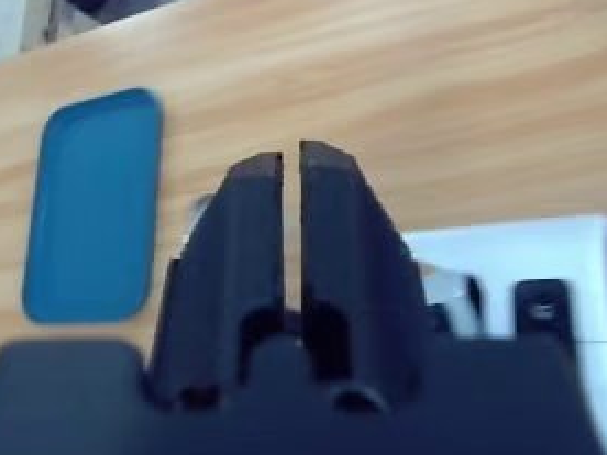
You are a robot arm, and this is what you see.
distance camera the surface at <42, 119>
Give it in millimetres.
727 mm.
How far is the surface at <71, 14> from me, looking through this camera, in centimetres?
153.2 cm.
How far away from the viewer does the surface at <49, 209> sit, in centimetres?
69.0 cm.
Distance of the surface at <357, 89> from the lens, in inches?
21.1 in.
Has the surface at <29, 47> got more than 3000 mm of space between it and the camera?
No.
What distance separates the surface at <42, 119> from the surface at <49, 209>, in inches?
4.5 in.
